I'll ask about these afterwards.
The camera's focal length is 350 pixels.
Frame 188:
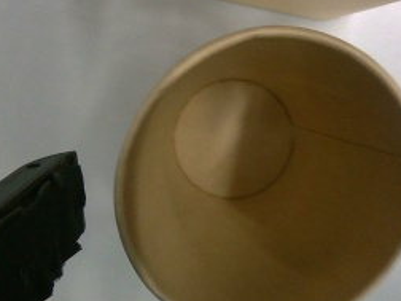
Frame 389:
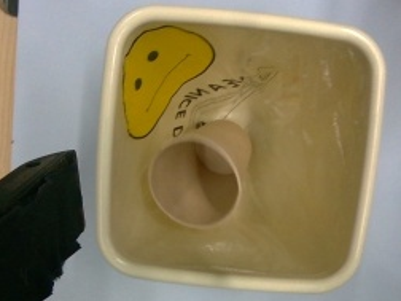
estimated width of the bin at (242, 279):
6.2 inches
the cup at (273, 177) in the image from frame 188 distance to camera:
6.1 inches
